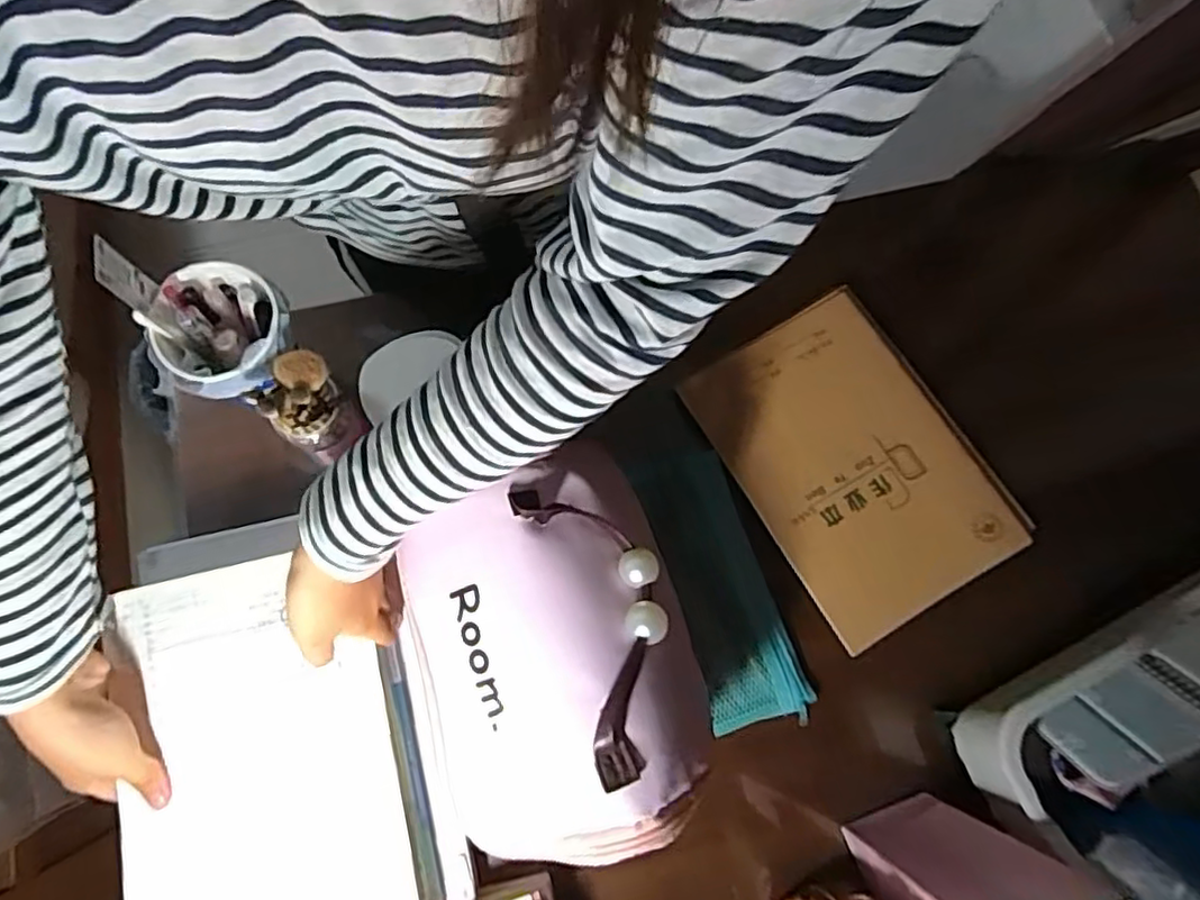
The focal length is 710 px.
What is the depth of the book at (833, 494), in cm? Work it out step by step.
Edge pixels: (770, 329), (945, 598)
Physical size ≈ 27.7 cm
Apparent size = √((945 - 770)² + (598 - 329)²) = 321 px
Distance from the camera = focal length · physical size / apparent size = 710 · 27.7 / 321 = 61.3 cm
